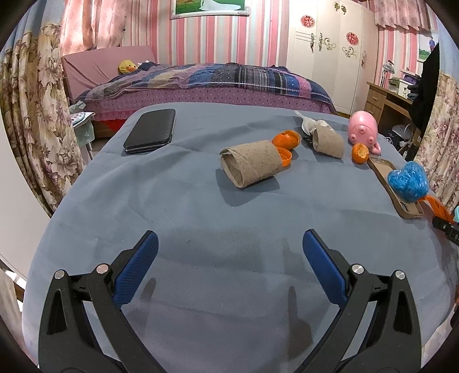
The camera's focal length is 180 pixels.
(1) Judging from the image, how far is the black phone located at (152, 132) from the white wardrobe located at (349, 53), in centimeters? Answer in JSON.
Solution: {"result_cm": 299.3}
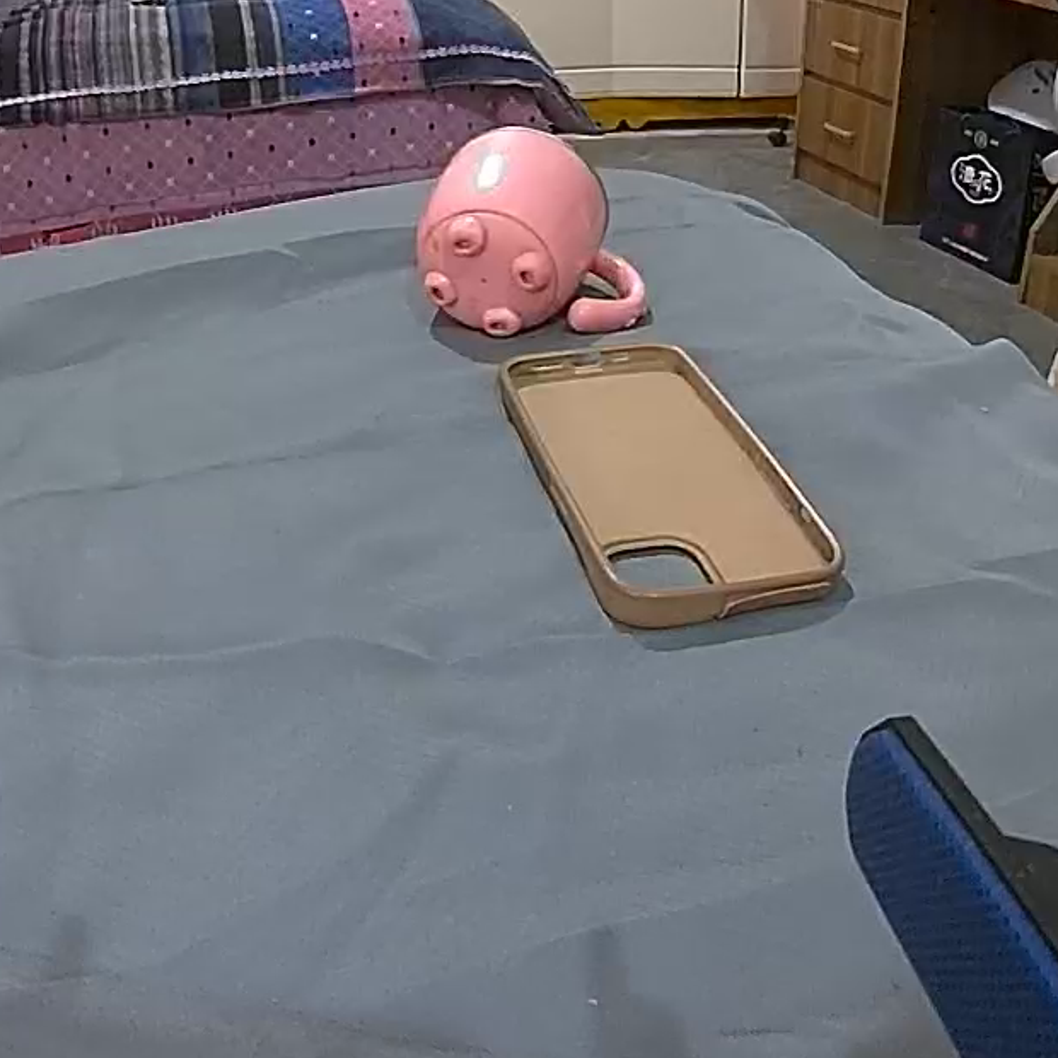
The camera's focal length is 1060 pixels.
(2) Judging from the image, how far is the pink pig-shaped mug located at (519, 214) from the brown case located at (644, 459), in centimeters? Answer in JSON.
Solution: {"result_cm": 12.7}
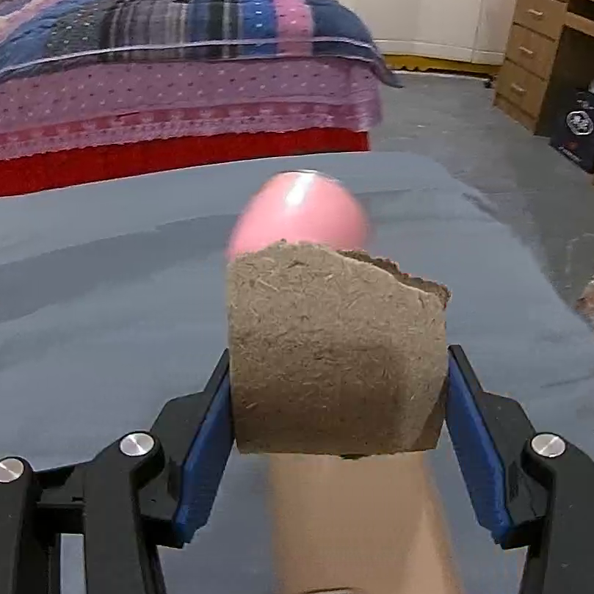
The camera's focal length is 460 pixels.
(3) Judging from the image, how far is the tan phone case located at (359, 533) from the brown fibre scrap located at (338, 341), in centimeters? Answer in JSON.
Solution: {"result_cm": 12.4}
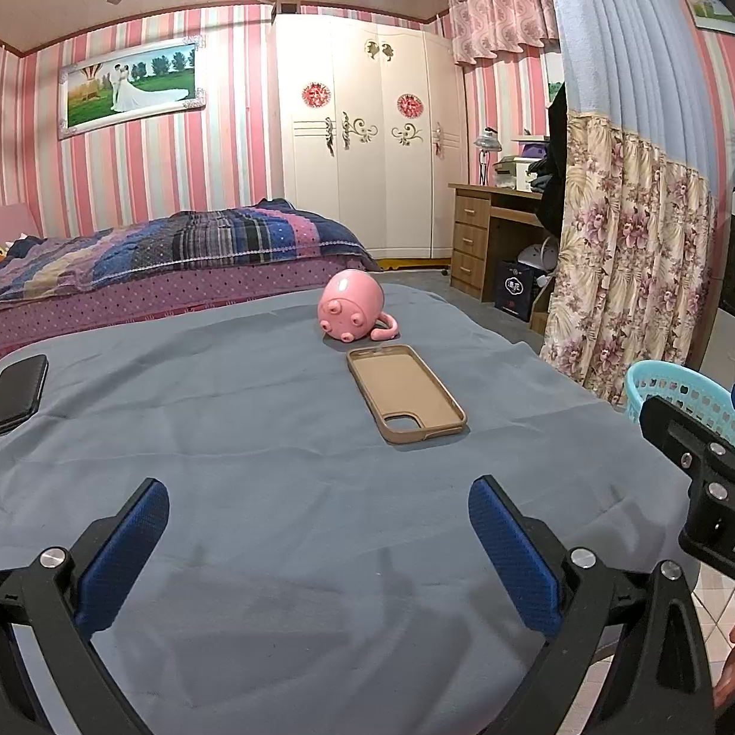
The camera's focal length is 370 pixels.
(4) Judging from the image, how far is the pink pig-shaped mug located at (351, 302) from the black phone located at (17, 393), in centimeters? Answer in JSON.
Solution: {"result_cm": 42.0}
